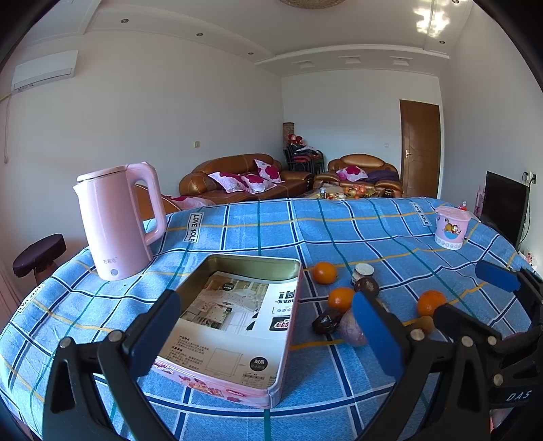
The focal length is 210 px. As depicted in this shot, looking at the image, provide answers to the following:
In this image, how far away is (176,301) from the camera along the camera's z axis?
3.85 inches

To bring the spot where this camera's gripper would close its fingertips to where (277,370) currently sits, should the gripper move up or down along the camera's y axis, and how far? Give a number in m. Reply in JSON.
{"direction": "down", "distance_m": 0.107}

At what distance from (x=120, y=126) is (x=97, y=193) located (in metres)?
2.153

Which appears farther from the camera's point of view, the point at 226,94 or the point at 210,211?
the point at 226,94

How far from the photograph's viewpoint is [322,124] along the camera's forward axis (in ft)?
12.733

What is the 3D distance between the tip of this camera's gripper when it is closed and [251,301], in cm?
16.8

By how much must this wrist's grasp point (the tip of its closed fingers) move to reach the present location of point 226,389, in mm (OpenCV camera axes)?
(-32, 94, 2)

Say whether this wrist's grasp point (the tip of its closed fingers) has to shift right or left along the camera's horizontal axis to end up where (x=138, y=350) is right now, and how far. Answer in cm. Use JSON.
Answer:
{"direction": "left", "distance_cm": 5.0}

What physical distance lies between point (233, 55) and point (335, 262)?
3973 mm

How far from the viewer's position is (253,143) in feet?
11.576

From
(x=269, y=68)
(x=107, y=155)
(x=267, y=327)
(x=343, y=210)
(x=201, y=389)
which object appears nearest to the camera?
(x=201, y=389)

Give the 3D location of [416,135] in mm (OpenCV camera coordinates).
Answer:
(2995, -1924, 2976)

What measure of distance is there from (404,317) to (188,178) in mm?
2619

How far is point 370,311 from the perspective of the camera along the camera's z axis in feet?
0.280

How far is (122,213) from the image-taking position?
0.326m

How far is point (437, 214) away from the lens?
38.0 centimetres

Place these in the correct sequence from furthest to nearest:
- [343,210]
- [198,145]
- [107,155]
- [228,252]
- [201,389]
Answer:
[198,145] > [107,155] > [343,210] > [228,252] > [201,389]

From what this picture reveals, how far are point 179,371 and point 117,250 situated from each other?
0.953 ft

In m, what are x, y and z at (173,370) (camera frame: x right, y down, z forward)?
(-0.084, 0.127, 0.145)

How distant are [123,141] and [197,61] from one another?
5.484 feet

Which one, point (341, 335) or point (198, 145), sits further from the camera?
point (198, 145)

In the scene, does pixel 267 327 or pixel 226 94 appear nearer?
pixel 267 327

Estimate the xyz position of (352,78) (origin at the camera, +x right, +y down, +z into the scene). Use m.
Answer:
(1.816, -3.199, 3.148)

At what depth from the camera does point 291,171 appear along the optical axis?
11.921ft

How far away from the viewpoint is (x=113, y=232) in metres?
0.317

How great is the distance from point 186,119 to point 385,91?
3759mm

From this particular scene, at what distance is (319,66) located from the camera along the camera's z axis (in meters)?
3.148
